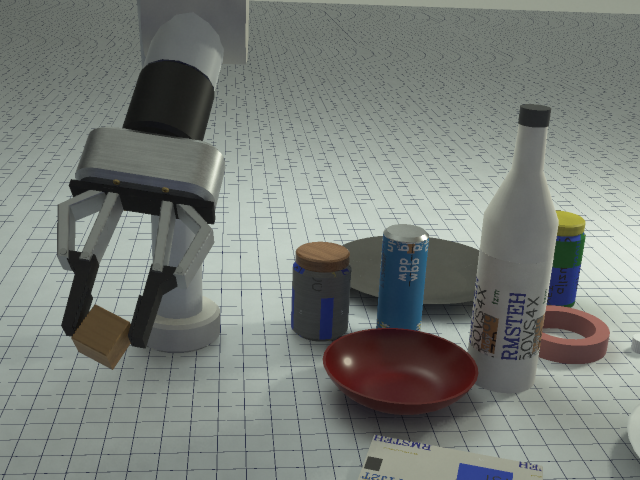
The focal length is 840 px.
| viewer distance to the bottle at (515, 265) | 34 inches |
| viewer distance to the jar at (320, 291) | 38 inches |
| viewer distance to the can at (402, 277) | 38 inches |
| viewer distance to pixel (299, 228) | 53 inches |
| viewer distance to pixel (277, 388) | 35 inches |
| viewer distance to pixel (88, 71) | 103 inches |
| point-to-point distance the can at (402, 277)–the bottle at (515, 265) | 6 inches |
